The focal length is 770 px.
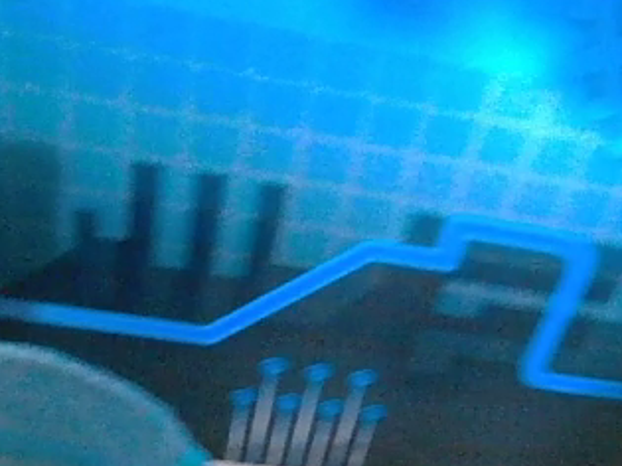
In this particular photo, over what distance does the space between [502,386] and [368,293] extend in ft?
0.505

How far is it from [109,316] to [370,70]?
0.915 ft

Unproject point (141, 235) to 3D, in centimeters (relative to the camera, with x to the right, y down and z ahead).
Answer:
(-11.9, 0.3, 55.3)

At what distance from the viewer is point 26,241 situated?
558 mm

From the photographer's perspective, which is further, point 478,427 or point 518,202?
point 478,427

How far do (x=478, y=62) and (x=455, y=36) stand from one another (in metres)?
0.023

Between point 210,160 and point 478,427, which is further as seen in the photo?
point 478,427

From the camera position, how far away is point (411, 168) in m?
0.518

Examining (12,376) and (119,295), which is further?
(119,295)

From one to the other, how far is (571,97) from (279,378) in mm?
318

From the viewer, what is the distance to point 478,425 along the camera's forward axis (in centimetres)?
66.2

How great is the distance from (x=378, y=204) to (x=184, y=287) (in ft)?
0.524

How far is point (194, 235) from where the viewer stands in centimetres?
55.2

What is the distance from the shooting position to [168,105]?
49.5 cm

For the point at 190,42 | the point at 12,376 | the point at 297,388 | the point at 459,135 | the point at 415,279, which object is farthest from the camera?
the point at 297,388

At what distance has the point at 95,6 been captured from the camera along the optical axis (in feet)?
1.505

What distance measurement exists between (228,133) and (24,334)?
0.805 ft

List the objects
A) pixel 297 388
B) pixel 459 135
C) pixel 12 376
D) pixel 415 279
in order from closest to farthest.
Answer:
pixel 12 376
pixel 459 135
pixel 415 279
pixel 297 388

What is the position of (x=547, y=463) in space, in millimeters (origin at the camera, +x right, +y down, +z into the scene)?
(219, 212, 690)

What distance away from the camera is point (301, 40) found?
1.538 ft

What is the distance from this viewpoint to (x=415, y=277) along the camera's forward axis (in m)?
0.571

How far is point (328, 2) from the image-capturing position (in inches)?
17.91

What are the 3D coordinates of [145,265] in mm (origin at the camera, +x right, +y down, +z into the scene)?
(-120, 24, 568)
